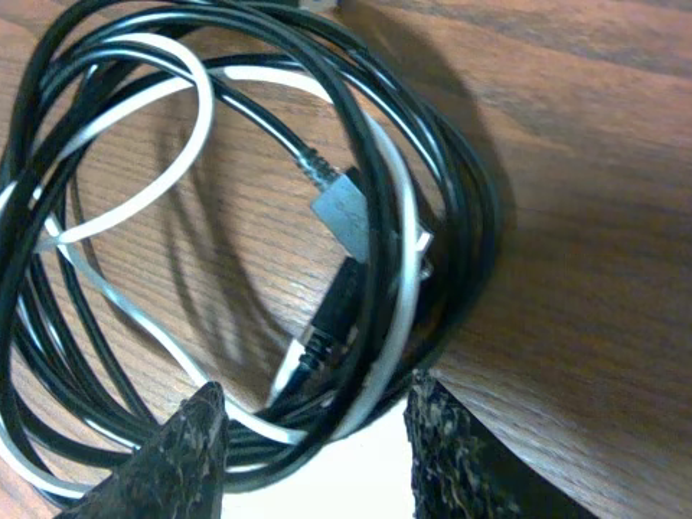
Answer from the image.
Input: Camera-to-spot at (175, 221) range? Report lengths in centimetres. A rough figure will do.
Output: around 16 cm
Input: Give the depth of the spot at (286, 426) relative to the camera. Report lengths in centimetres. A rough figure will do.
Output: around 12 cm
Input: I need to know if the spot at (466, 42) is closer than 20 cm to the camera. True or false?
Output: true
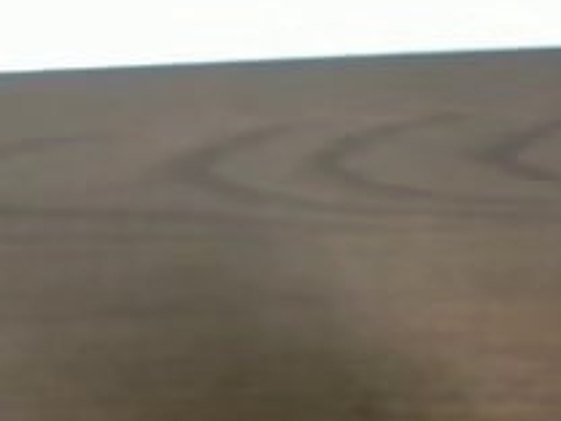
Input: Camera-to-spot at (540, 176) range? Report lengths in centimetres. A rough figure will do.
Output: around 56 cm
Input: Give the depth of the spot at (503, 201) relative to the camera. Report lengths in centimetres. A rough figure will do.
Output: around 54 cm
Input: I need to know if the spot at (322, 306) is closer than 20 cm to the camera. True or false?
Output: false
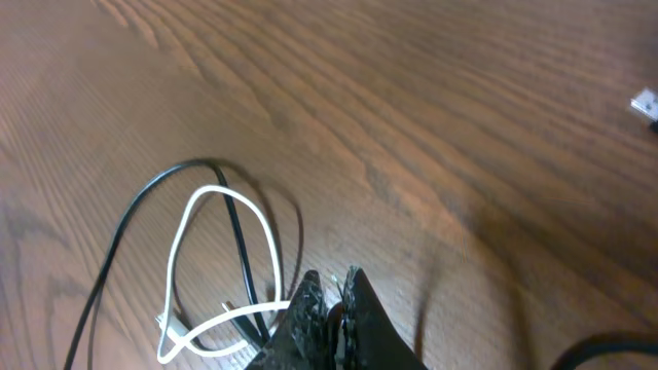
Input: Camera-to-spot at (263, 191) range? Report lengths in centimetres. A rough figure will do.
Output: around 22 cm
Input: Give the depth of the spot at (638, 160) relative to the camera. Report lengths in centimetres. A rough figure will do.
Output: around 15 cm
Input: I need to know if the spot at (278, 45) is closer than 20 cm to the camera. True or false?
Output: false
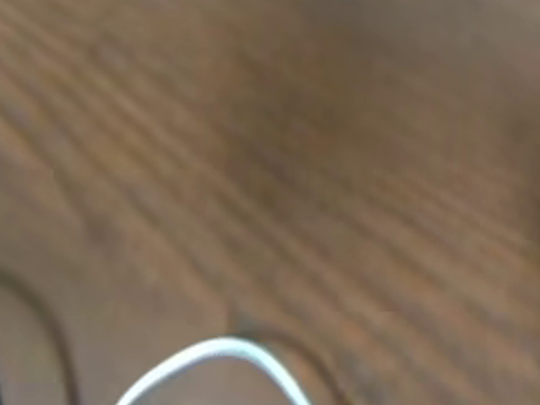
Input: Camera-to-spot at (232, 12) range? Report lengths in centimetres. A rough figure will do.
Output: around 34 cm
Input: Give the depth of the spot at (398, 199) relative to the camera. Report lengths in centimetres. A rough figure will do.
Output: around 28 cm
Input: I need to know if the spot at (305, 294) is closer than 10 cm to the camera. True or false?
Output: false
